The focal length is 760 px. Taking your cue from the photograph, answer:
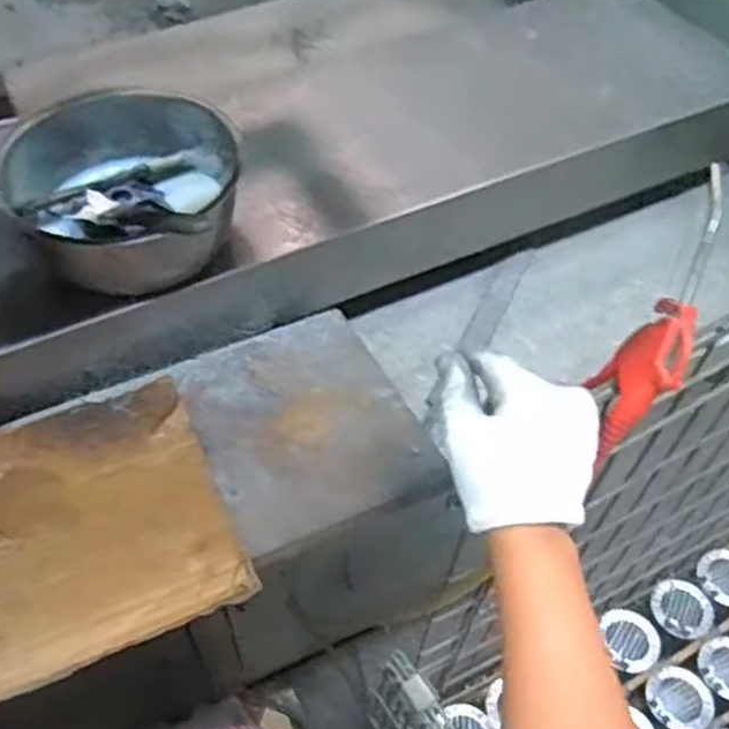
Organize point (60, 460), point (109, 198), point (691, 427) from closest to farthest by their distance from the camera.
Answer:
point (60, 460)
point (109, 198)
point (691, 427)

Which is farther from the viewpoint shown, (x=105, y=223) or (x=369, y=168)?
(x=369, y=168)

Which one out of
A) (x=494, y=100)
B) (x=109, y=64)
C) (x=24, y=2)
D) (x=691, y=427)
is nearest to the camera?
(x=24, y=2)

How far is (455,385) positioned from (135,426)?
264mm

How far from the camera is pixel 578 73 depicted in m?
0.851

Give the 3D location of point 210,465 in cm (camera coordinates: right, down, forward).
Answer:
(-11.8, 7.8, 57.0)

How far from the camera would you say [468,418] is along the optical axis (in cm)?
47.2

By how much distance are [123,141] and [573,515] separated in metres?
0.471

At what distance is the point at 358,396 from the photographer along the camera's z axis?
0.624 meters

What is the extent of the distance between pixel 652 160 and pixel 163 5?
561 millimetres

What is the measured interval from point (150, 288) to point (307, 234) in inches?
5.71

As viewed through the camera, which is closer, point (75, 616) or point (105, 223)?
point (75, 616)

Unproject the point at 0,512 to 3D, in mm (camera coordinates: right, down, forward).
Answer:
(-268, 109, 534)

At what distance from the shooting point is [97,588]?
49.6cm

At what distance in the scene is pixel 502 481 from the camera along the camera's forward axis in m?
0.463

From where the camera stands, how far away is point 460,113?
806 millimetres

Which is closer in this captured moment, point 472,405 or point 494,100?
point 472,405

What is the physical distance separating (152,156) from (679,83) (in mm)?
524

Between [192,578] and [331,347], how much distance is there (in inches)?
9.48

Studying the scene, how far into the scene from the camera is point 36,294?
24.35 inches

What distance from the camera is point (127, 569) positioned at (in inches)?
19.94

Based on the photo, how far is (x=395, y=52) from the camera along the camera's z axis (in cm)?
88.4

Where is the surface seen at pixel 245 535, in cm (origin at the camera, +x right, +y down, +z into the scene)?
(-8.6, 12.4, 53.2)
